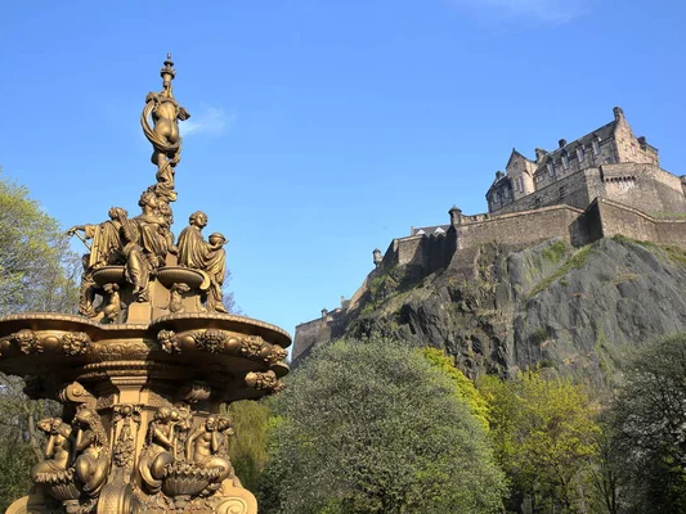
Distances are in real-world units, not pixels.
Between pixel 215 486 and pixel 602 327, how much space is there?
5038 cm

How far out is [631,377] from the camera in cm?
2506

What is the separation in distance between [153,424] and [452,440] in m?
16.9

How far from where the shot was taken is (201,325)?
6.49 metres

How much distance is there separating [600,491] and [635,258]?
99.0 ft

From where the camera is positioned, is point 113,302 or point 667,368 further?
point 667,368

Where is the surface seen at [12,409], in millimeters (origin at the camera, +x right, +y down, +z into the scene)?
(-10557, 4870, 19850)

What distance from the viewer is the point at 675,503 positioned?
906 inches

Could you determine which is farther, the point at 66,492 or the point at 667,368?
the point at 667,368

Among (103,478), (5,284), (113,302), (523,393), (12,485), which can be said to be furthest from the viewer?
(523,393)

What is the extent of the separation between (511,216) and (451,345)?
57.6ft

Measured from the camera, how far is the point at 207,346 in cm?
643

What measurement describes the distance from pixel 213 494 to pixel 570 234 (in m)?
61.7

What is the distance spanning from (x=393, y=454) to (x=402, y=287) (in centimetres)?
4957

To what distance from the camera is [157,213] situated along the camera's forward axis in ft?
27.0

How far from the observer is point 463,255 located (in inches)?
2503

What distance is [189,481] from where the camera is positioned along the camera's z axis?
652 cm

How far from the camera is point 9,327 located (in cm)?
650

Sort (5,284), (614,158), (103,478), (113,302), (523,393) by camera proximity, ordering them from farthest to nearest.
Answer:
(614,158), (523,393), (5,284), (113,302), (103,478)

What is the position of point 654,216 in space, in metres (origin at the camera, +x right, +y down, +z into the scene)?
(33.80, -4.39, 66.81)

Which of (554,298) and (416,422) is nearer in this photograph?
(416,422)

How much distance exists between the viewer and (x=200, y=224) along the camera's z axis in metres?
7.98

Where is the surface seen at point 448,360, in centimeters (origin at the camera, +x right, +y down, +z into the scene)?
(744, 731, 4356)
